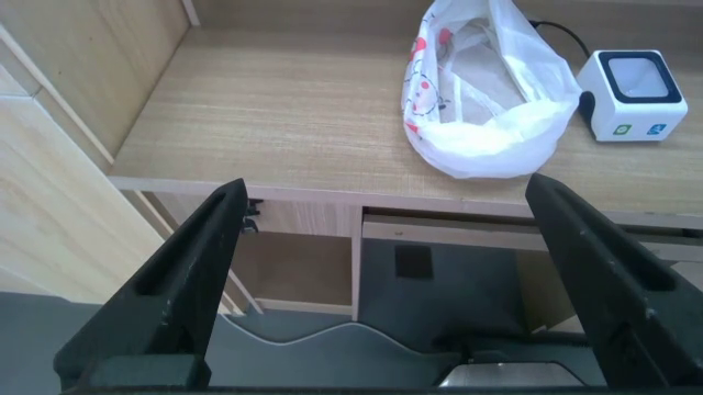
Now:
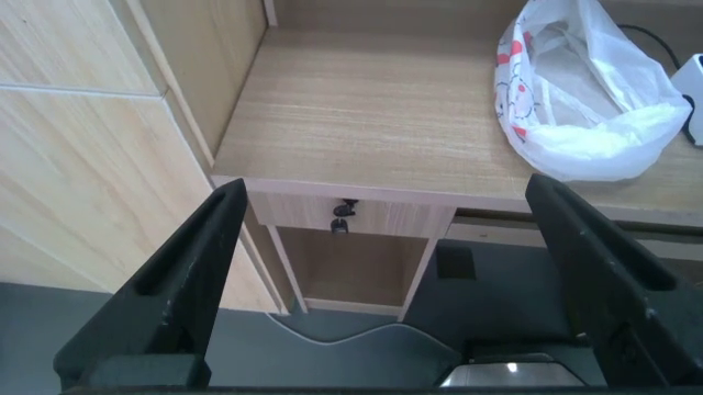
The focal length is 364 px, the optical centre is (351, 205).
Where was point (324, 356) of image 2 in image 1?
[278, 356]
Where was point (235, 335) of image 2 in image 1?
hidden
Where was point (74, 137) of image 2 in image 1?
out of view
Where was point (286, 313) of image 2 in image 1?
[240, 313]
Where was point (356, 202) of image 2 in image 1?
[260, 202]
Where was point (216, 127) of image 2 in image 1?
[118, 128]
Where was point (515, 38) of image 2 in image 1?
[420, 35]
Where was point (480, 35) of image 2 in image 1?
[403, 33]
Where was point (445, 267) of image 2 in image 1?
[403, 266]
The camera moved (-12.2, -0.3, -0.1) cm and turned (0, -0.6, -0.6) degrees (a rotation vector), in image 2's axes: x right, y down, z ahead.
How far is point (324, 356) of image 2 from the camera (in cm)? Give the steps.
Match in image 1: (278, 356)
Lens distortion: small
Without the rotation = (278, 356) rotated by (0, 0.6, 0.6) degrees = (280, 355)
Parallax in x = 280 - 324 = -44 px
Pixels from centre = 280 - 351 = -71 px
Depth = (focal length * move right - pixels from centre * move ahead) / parallax = (364 * (-12.2) - (-71) * (-0.1)) / (-44) = (-4440.8 - 7.1) / (-44) = -4447.9 / (-44) = 101.1 cm
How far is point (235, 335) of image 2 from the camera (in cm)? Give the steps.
Match in image 1: hidden, so can't triangulate
Depth by eye: about 104.1 cm
